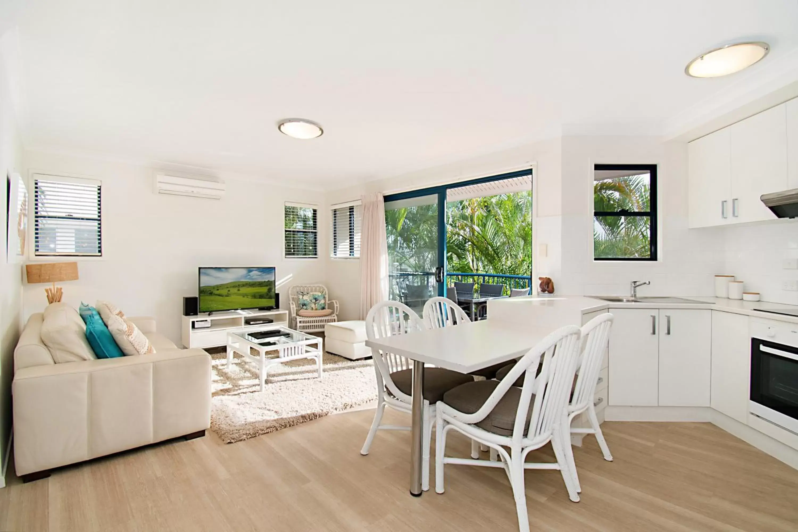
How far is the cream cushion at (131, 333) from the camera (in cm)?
264.1
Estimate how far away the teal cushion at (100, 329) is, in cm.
259.4
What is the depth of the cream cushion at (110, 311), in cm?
303.9
